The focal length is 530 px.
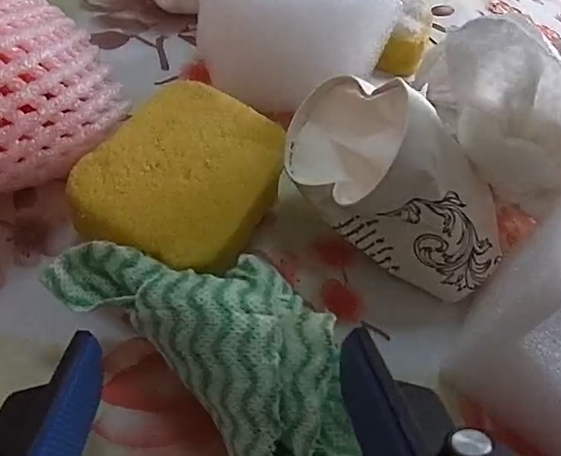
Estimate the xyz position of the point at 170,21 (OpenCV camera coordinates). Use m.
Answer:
(-0.055, -0.107, 0.255)

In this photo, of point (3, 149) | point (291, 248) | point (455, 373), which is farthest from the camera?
point (291, 248)

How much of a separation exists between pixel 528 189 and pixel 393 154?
5.1cm

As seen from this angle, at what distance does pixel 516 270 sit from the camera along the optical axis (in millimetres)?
152

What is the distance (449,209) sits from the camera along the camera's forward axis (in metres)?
0.16

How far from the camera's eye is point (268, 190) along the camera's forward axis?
164mm

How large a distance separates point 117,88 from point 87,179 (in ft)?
0.14

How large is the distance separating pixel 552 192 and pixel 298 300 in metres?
0.09

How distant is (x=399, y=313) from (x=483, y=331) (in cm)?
3.6

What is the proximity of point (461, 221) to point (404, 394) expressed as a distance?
0.08 meters

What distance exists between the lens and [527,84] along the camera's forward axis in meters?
0.15

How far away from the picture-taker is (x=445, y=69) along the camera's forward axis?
0.524ft

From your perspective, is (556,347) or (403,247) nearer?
(556,347)

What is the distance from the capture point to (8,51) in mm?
128

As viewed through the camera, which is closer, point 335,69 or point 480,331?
point 480,331

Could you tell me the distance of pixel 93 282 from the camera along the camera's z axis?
13.3cm

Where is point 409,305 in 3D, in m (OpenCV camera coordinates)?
(0.046, 0.027, 0.182)

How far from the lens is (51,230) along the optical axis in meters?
0.16

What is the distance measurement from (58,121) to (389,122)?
9.9 centimetres

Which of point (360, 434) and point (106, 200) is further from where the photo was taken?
point (106, 200)

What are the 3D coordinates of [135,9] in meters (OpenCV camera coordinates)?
(-0.075, -0.116, 0.255)

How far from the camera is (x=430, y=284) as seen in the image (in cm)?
17.8

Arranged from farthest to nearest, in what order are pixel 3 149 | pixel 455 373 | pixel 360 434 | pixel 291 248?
pixel 291 248
pixel 455 373
pixel 3 149
pixel 360 434
